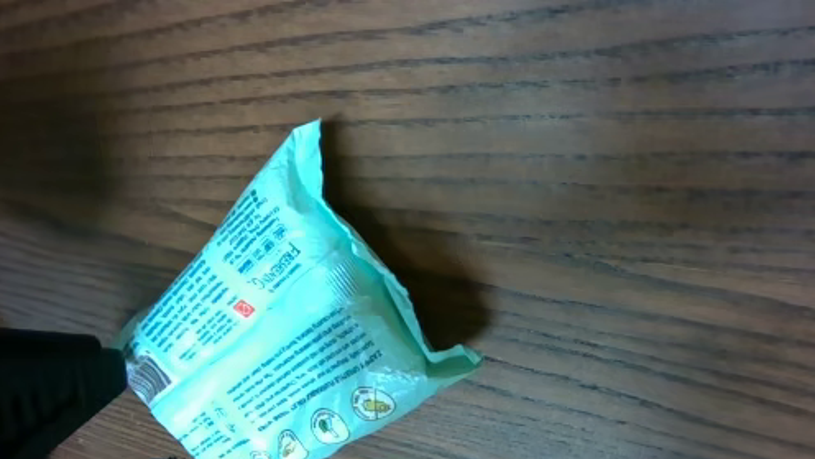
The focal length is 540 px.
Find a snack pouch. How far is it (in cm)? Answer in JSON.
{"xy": [281, 356], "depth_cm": 15.3}
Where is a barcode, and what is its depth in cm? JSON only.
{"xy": [150, 380], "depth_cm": 18.0}
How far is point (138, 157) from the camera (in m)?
0.172
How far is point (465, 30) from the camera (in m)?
0.126
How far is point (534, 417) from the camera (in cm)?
15.8
